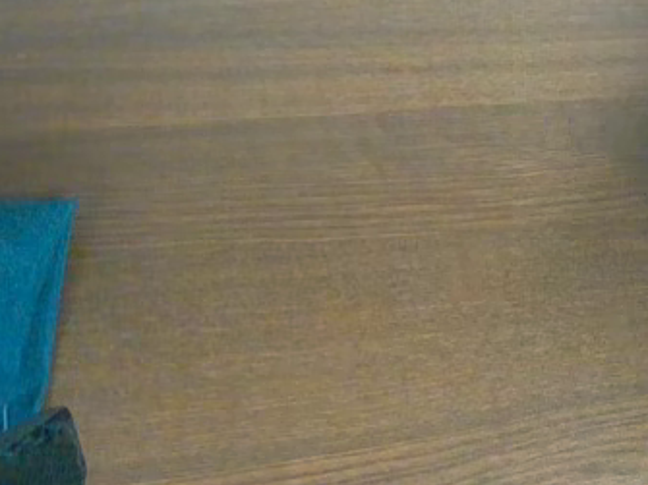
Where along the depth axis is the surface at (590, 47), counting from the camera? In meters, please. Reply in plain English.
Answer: The surface at (590, 47) is at a depth of 0.50 meters.
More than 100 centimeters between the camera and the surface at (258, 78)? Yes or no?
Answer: No.
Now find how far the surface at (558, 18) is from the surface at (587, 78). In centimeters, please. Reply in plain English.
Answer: In the real scene, the surface at (587, 78) and the surface at (558, 18) are separated by 7 centimeters, point to point.
